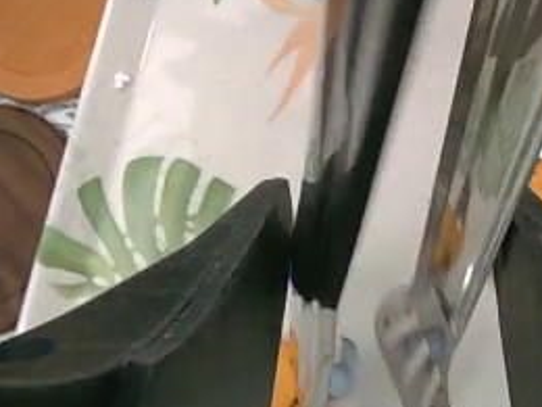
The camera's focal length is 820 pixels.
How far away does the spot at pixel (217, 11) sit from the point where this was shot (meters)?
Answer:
0.313 m, roughly.
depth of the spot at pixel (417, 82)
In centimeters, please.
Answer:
28.1 cm, roughly.
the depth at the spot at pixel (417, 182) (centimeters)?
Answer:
Approximately 27.8 cm.
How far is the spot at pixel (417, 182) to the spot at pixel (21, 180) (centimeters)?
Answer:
Somewhere around 15.8 cm.
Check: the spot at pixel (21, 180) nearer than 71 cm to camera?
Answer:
yep
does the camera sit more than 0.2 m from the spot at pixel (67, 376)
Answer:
nope
